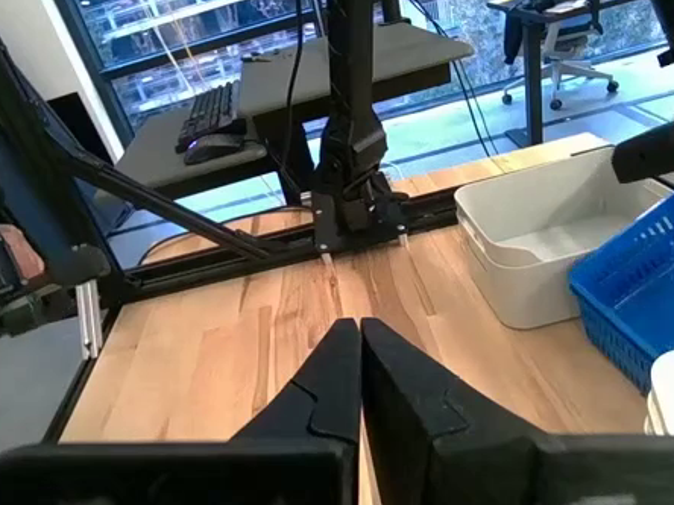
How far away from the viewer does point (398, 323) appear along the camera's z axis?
21.03 inches

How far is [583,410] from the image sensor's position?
1.310 feet

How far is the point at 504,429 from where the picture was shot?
0.060 m

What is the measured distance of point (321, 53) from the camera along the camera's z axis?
117.6 centimetres

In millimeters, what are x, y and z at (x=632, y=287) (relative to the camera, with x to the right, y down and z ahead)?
(271, 32, 462)

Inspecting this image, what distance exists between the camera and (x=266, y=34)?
131.41 inches

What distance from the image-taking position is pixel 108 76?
133.31 inches

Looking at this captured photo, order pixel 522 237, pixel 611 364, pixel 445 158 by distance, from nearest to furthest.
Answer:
pixel 611 364 < pixel 522 237 < pixel 445 158

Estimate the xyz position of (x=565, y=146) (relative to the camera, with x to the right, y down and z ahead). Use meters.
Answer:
(0.360, -0.168, 0.791)

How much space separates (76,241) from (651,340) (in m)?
0.658

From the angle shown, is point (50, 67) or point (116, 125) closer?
point (50, 67)

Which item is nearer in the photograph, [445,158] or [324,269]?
[324,269]

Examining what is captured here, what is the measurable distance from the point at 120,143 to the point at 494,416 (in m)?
3.780

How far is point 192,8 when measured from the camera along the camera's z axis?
3222mm

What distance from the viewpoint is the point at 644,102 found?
3028mm

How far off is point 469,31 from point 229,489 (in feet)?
12.241

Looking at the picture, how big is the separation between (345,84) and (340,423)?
54.5cm

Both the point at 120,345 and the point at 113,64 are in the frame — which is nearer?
the point at 120,345

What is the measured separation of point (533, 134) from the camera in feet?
9.329

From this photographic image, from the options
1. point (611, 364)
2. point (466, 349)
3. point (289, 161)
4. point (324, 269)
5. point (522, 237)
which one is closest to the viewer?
point (611, 364)

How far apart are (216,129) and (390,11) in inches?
25.05

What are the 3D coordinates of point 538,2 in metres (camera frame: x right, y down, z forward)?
(0.927, -1.160, 2.300)

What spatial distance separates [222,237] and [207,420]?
272 millimetres
